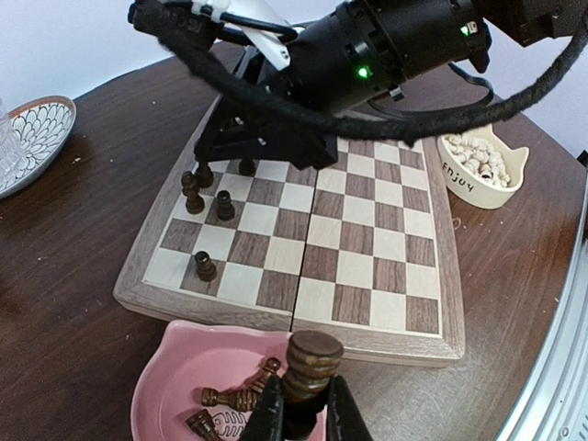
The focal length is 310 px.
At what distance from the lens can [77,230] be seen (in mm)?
262

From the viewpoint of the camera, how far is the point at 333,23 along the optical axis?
136mm

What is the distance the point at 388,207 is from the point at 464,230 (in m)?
0.106

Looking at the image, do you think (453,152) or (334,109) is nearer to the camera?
(334,109)

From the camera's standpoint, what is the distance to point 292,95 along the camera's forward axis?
0.156 meters

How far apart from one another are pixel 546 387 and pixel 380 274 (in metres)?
0.220

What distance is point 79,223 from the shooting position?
0.266 m

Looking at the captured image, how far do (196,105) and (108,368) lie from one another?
1.126 ft

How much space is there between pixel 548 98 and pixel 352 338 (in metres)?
0.685

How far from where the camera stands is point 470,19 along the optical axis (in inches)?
4.37

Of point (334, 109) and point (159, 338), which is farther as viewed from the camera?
point (159, 338)

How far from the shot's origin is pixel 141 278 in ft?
0.721

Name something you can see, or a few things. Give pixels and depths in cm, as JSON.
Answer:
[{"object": "pink bowl", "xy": [165, 367], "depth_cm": 18.4}, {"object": "cream bowl", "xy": [459, 178], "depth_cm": 32.9}, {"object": "board", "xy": [367, 229], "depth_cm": 27.0}]

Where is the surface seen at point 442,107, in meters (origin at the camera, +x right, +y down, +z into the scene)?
(0.238, -0.207, 0.463)

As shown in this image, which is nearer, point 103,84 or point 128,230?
point 128,230

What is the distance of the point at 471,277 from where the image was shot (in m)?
0.281

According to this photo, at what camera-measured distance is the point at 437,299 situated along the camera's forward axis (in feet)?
0.783

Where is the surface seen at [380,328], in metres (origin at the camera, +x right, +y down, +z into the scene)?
(0.059, 0.074, 0.220)
